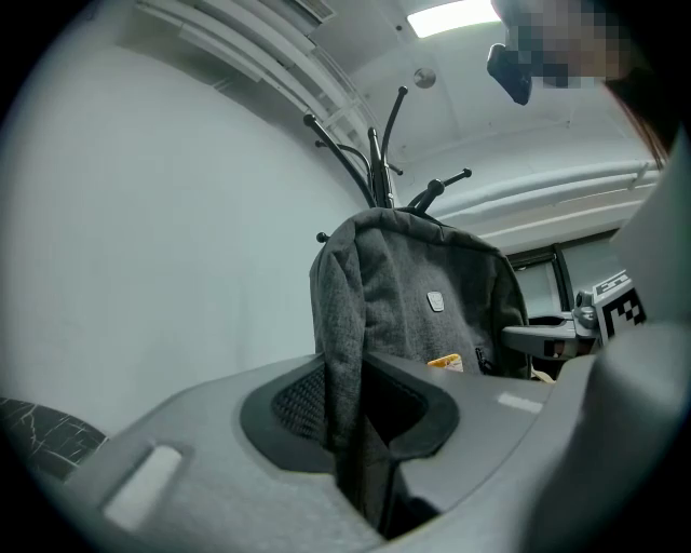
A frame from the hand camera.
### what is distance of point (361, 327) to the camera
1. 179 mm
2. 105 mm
2

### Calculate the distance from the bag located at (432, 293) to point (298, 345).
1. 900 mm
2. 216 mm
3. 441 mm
1

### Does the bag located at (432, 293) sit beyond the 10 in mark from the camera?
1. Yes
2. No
2

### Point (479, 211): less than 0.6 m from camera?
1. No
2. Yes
1

